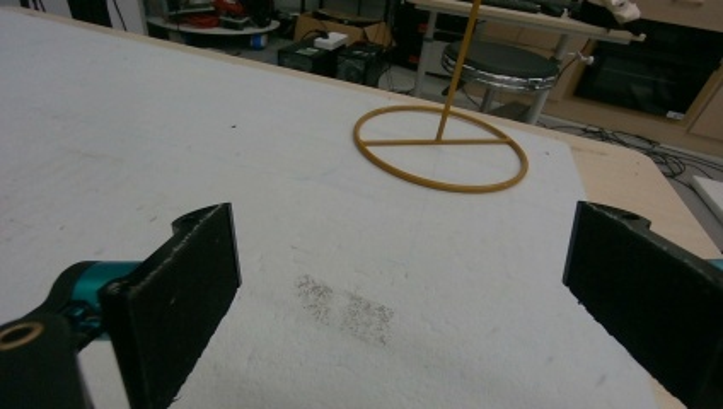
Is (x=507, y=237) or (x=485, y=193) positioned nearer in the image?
(x=507, y=237)

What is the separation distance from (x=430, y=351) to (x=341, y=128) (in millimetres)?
228

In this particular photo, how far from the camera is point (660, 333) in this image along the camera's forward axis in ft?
0.236

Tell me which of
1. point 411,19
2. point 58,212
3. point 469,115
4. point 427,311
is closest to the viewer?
point 427,311

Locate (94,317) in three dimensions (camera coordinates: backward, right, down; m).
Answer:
(-0.061, -0.044, 0.019)

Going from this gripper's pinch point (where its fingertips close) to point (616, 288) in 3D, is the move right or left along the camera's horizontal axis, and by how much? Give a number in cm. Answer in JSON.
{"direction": "right", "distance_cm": 4.9}

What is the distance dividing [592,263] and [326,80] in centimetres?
41.0

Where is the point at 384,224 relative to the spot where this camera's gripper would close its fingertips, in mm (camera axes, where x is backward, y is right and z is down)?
(-126, 6, 6)

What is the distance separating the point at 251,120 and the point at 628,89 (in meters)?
2.491

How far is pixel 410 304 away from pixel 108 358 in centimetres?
13.0

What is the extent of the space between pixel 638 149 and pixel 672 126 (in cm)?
28.6

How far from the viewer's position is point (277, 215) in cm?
23.2

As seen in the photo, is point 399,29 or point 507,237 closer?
point 507,237

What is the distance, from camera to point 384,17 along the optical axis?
2722mm

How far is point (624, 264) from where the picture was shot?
0.081 m

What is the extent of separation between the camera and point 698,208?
62.42 inches

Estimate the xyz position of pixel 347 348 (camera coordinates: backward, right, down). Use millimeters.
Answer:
(-164, -6, 64)

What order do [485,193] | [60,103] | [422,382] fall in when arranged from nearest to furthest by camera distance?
[422,382], [485,193], [60,103]

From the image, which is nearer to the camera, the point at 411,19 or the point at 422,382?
the point at 422,382

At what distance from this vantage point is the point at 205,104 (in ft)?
1.149

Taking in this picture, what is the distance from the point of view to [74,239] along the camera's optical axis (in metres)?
0.195

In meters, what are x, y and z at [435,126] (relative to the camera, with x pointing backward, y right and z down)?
(-0.373, 0.075, -0.077)

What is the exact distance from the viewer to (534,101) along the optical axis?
4.896 feet

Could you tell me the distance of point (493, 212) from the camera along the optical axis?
0.865 feet

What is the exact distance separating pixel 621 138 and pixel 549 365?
2.487 metres

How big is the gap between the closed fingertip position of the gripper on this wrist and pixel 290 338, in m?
0.085

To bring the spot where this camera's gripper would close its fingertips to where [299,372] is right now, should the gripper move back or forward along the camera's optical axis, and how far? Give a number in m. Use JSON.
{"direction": "forward", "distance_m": 0.040}
